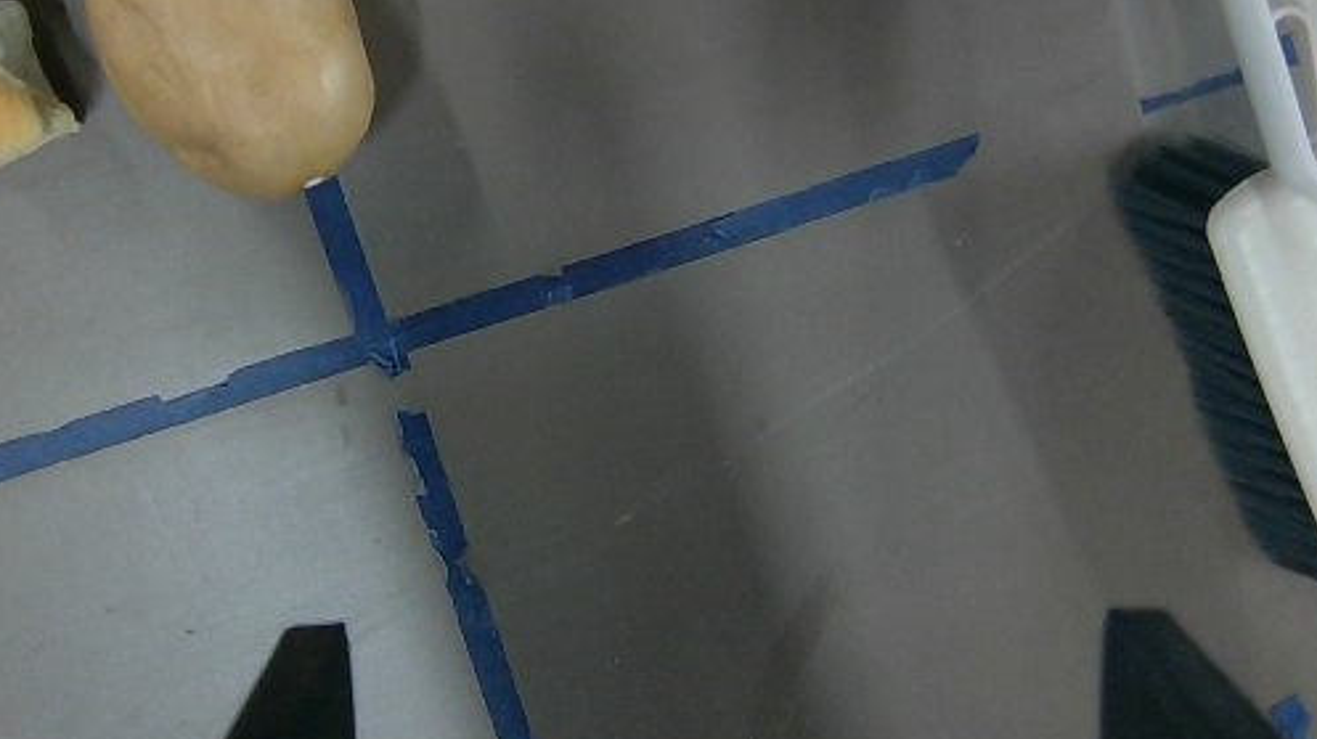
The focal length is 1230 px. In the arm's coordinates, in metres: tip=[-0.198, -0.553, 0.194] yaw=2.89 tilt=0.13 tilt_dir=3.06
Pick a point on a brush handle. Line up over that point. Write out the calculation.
Brush handle: pixel (1289, 252)
Where the gripper would land: (580, 350)
Gap right in the image ≈ 0.181 m
Gap up in the image ≈ 0.028 m
Image right, in the arm's axes = (cos(yaw), sin(yaw)) = (cos(2.89), sin(2.89)) = (-0.969, 0.249)
Image up, in the arm's axes = (-sin(yaw), cos(yaw)) = (-0.249, -0.969)
Move = gap right × image right + gap up × image up = 0.181 × (-0.969, 0.249) + 0.028 × (-0.249, -0.969) = (-0.182, 0.018) m
New position = tip + move = (-0.198, -0.553) + (-0.182, 0.018) = (-0.380, -0.535) m
Distance to move = √((-0.182)² + 0.018²) = 0.183 m
Already lined up (within 0.02 m)? 0.183 ≥ 0.02, so no
